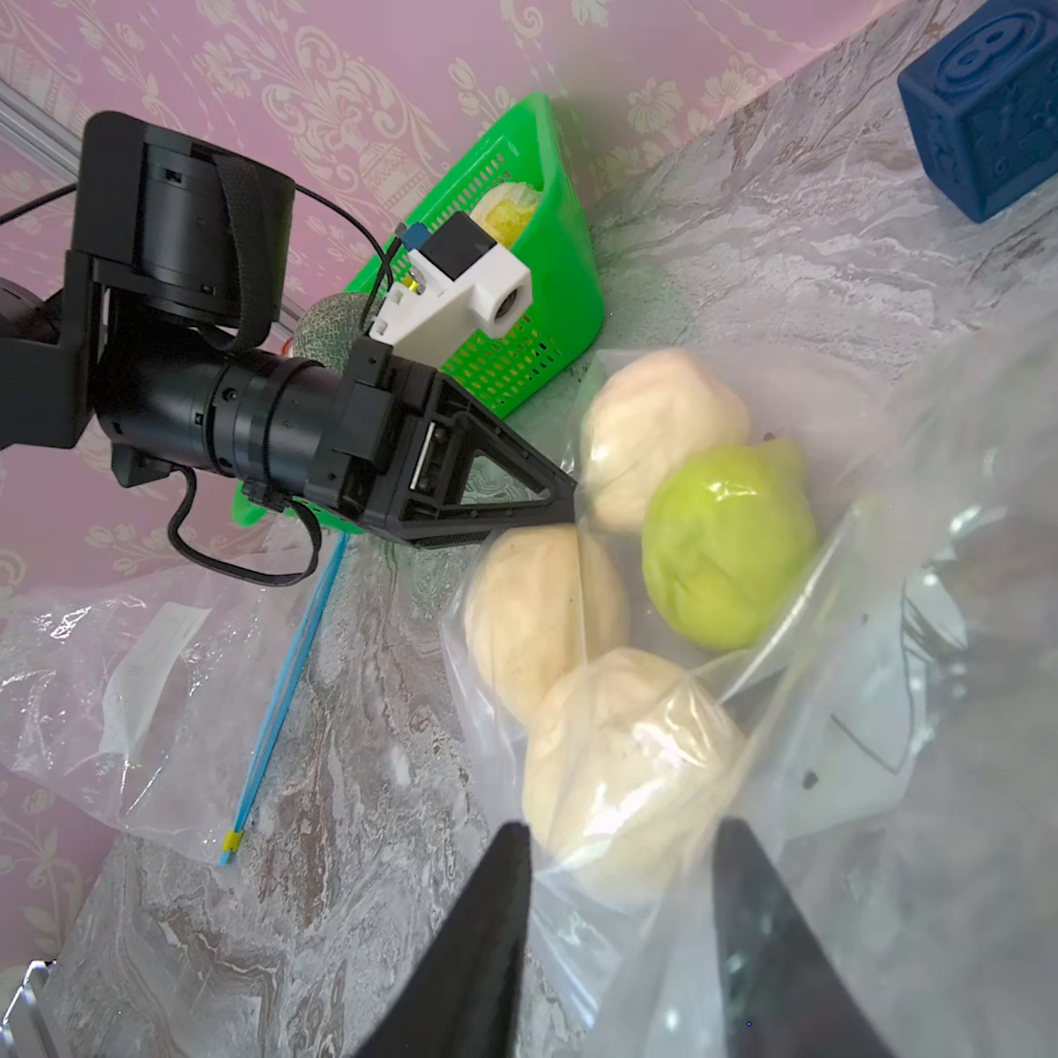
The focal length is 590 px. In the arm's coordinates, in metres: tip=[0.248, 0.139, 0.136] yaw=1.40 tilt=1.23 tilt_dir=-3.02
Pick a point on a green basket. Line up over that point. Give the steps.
Green basket: pixel (506, 368)
Spot straight below the gripper: (898, 935)
Offset right in the picture ≈ -0.170 m
Offset up in the picture ≈ 0.323 m
Picture right, in the arm's axes = (cos(yaw), sin(yaw)) = (cos(1.40), sin(1.40)) = (0.170, 0.985)
Picture up, in the arm's axes = (-sin(yaw), cos(yaw)) = (-0.985, 0.170)
Move = offset right × picture right + offset up × picture up = -0.170 × (0.170, 0.985) + 0.323 × (-0.985, 0.170) = (-0.347, -0.113) m
Target = tip + move = (0.248, 0.139) + (-0.347, -0.113) = (-0.099, 0.026) m
Distance to move = √((-0.347)² + (-0.113)²) = 0.365 m
Lined up before moving (within 0.02 m)? 0.365 ≥ 0.02, so no
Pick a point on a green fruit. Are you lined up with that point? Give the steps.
Green fruit: pixel (730, 541)
Spot straight below the gripper: (898, 935)
Offset right in the picture ≈ -0.010 m
Offset up in the picture ≈ 0.107 m
Picture right, in the arm's axes = (cos(yaw), sin(yaw)) = (cos(1.40), sin(1.40)) = (0.170, 0.985)
Picture up, in the arm's axes = (-sin(yaw), cos(yaw)) = (-0.985, 0.170)
Move = offset right × picture right + offset up × picture up = -0.010 × (0.170, 0.985) + 0.107 × (-0.985, 0.170) = (-0.107, 0.008) m
Target = tip + move = (0.248, 0.139) + (-0.107, 0.008) = (0.141, 0.147) m
Distance to move = √((-0.107)² + 0.008²) = 0.107 m
Lined up (within 0.02 m)? 0.107 ≥ 0.02, so no
